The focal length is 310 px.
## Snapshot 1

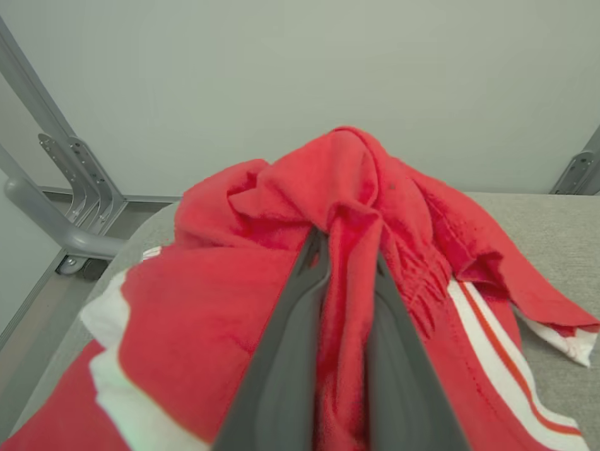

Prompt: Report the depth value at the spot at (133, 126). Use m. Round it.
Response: 0.60 meters

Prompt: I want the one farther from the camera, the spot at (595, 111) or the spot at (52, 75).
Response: the spot at (52, 75)

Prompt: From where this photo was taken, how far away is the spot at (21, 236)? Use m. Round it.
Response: 0.57 meters

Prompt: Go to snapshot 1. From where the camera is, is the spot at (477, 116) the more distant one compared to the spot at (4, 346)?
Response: no

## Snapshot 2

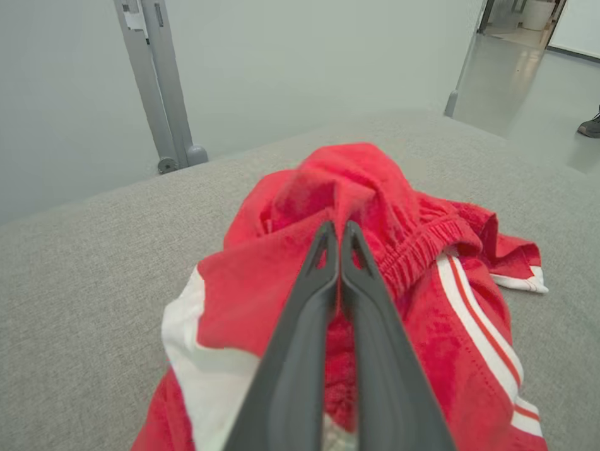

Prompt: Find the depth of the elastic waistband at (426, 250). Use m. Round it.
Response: 0.14 meters

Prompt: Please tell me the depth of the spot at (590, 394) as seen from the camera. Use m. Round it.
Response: 0.19 meters

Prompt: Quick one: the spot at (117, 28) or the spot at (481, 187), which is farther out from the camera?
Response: the spot at (117, 28)

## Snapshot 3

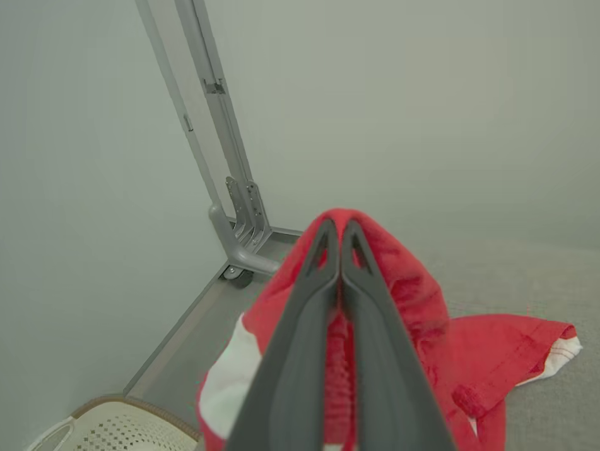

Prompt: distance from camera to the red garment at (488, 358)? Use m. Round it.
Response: 0.24 meters

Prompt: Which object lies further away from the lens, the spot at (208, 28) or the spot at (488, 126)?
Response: the spot at (208, 28)

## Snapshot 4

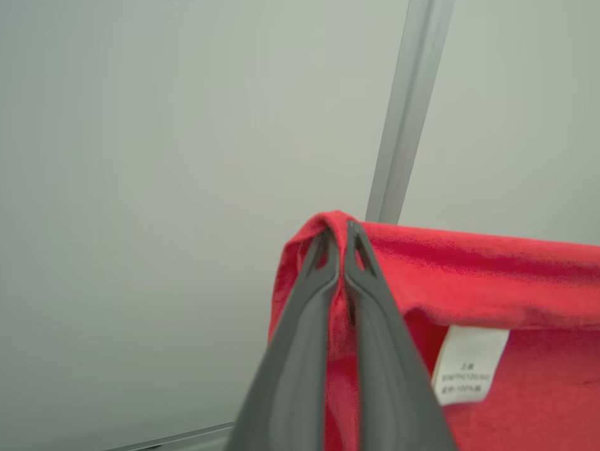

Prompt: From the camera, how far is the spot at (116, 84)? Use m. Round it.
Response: 0.32 meters

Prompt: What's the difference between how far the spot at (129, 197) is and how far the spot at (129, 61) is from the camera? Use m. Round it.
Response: 0.06 meters

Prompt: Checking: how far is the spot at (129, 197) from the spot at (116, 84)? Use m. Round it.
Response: 0.12 meters

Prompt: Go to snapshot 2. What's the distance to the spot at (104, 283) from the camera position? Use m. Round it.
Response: 0.24 meters

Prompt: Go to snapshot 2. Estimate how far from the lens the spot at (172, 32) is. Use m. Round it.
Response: 0.53 meters

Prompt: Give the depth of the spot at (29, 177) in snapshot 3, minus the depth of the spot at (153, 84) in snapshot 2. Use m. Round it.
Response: -0.12 meters

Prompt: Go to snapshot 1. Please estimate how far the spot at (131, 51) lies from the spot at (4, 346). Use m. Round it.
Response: 0.58 meters

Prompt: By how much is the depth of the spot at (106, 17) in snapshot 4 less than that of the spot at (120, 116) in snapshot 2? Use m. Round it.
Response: 0.27 meters

